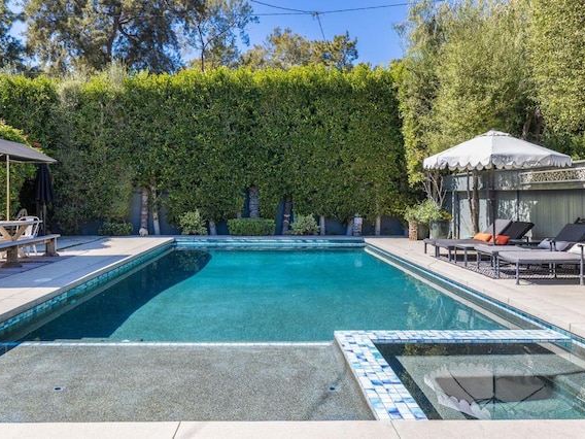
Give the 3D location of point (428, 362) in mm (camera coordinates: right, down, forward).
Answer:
(1092, 1143, 3642)

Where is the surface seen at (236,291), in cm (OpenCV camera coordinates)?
(-83, 105, 664)

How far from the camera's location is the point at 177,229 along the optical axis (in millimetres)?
13711

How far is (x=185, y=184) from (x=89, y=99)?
371 cm

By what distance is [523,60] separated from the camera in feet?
31.9

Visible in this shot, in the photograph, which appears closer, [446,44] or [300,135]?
[446,44]

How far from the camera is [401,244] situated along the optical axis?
11019mm

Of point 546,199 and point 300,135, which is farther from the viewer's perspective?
point 300,135

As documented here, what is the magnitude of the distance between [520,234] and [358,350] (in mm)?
5585

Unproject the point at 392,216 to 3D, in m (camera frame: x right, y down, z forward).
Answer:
(3.11, -0.08, 14.08)

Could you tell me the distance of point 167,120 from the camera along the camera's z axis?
1330 centimetres

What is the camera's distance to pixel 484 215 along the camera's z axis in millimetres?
10655

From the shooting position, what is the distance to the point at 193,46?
23.3 m

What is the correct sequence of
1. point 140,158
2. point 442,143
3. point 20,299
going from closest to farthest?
1. point 20,299
2. point 442,143
3. point 140,158

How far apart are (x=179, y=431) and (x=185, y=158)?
11701mm

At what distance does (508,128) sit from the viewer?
10027 mm

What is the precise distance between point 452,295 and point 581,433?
157 inches

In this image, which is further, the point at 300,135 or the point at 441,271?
the point at 300,135

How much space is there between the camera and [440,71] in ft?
35.7

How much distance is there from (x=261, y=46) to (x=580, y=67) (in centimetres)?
2385

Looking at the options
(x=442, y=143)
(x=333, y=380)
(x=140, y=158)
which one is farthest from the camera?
(x=140, y=158)

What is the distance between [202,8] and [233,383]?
2254 centimetres

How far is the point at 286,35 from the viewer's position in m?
28.7
